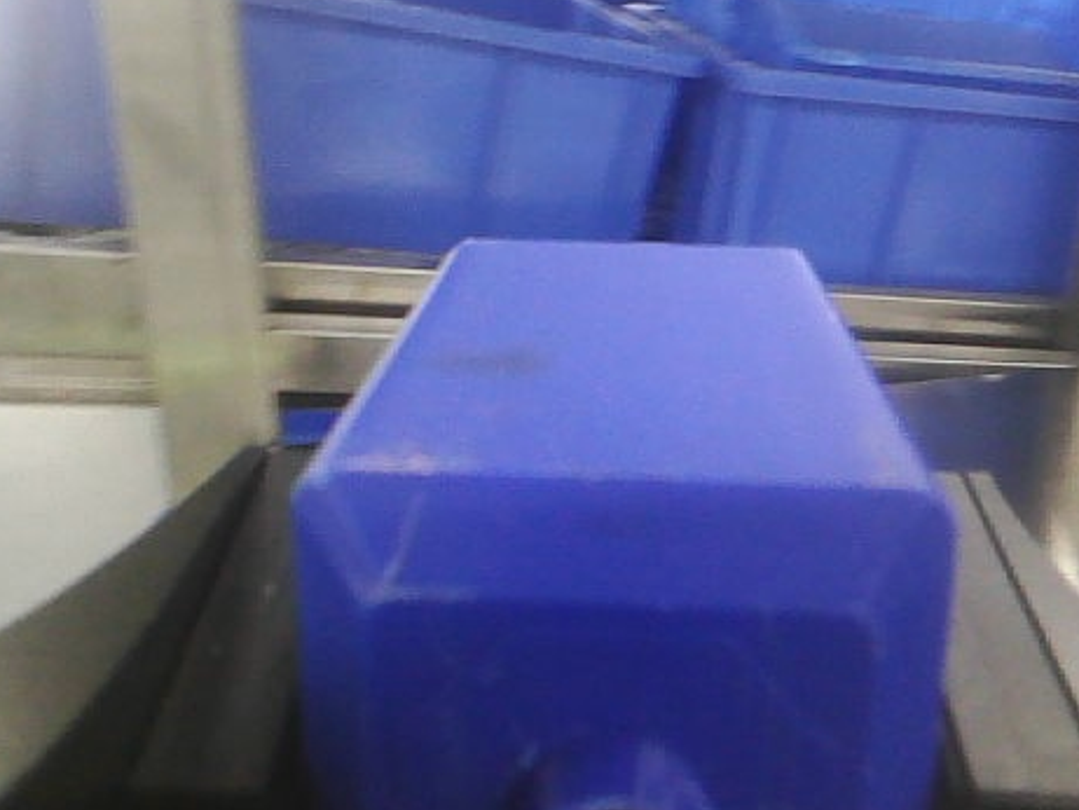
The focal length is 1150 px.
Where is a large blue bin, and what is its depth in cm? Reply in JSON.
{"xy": [438, 106], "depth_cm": 75.0}
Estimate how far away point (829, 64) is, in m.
0.77
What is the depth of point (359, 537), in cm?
7.3
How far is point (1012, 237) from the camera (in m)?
0.85
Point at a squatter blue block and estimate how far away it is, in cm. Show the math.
Position in the image: (626, 527)
Edges: (300, 572), (951, 572)
Apparent size = 951 - 300 = 651 px
Actual size ≈ 4.2 cm
Depth = focal length * actual size / apparent size = 1150 * 4.2 / 651 = 7.4 cm
